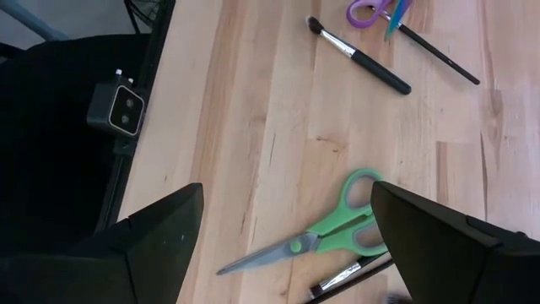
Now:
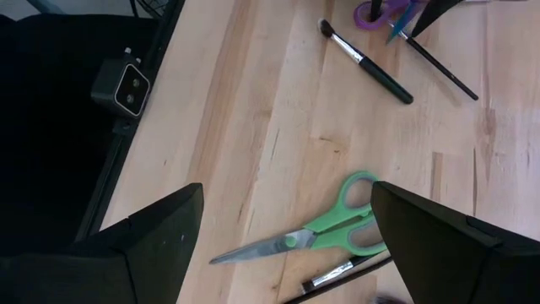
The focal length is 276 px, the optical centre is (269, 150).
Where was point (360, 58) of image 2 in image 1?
[352, 52]
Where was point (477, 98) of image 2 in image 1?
[478, 82]
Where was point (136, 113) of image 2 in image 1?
[133, 132]
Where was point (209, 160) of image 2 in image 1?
[208, 171]
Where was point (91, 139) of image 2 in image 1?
[99, 158]
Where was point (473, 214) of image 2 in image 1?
[485, 203]
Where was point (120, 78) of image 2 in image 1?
[112, 100]
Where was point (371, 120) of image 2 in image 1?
[369, 114]
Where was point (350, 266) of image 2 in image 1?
[358, 267]
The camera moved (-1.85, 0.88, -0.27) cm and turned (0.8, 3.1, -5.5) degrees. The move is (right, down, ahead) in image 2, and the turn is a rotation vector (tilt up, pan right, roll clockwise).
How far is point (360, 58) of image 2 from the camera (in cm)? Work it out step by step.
Same point in image 1: (352, 52)
Lens distortion: small
Without the rotation = (352, 52) rotated by (-0.8, -3.1, 5.5) degrees = (344, 65)
Shift in x = 344 - 360 = -16 px
Pixels from centre = 344 - 269 = 75 px
Depth = (focal length * move right - pixels from centre * move ahead) / shift = (276 * (-1.85) - 75 * (-0.27)) / (-16) = (-510.6 - (-20.25)) / (-16) = -490.35 / (-16) = 30.6 cm
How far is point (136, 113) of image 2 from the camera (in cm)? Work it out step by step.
Same point in image 1: (133, 132)
Lens distortion: small
Without the rotation = (133, 132) rotated by (-0.8, -3.1, 5.5) degrees = (116, 121)
Shift in x = 116 - 136 = -20 px
Pixels from centre = 116 - 269 = -153 px
Depth = (focal length * move right - pixels from centre * move ahead) / shift = (276 * (-1.85) - (-153) * (-0.27)) / (-20) = (-510.6 - 41.31) / (-20) = -551.91 / (-20) = 27.6 cm
